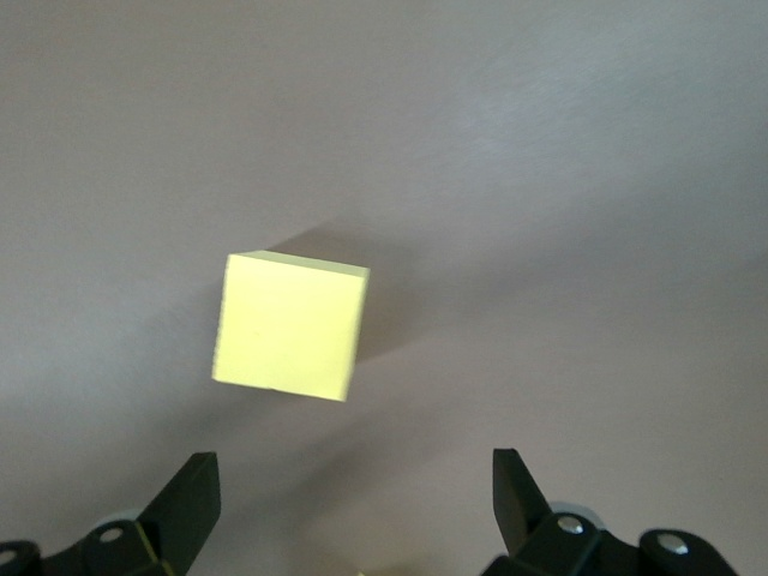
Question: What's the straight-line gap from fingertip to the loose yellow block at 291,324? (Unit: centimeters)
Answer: 7.3 cm

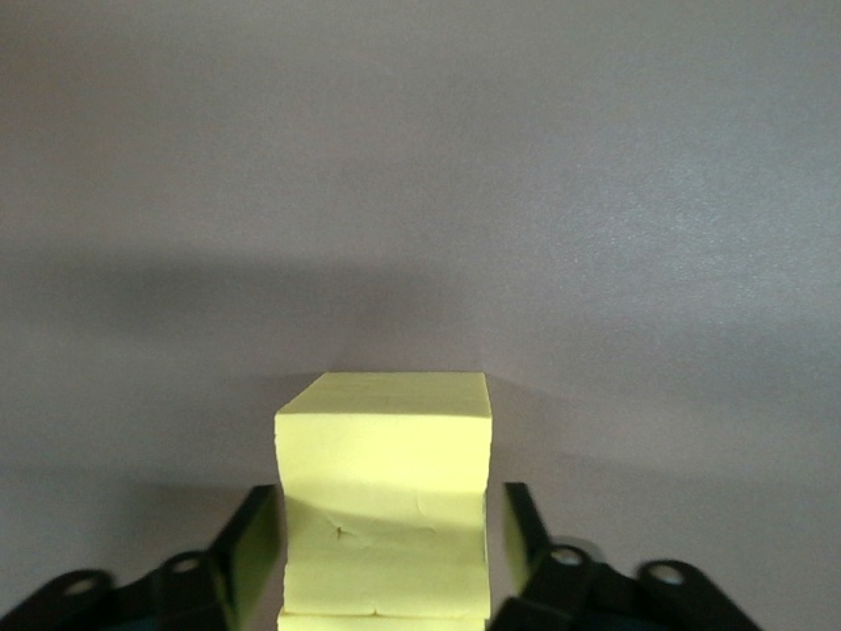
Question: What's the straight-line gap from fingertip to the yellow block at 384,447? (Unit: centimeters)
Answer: 3.8 cm

